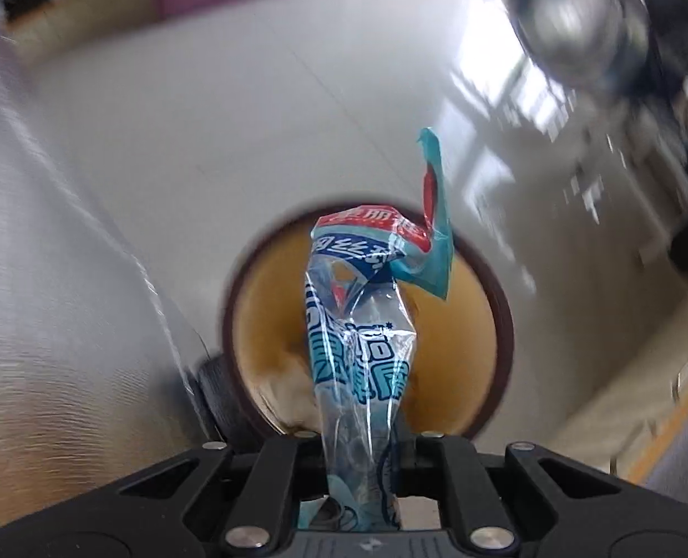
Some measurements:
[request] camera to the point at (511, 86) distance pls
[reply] I'd say 1380 millimetres.
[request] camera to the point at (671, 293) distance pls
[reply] I'd say 1027 millimetres.
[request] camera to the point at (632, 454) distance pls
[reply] I'd say 373 millimetres.
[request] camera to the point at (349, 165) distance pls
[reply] I'd say 1100 millimetres.
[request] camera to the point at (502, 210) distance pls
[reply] I'd say 1084 millimetres.
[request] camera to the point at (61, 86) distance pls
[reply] I'd say 1216 millimetres.
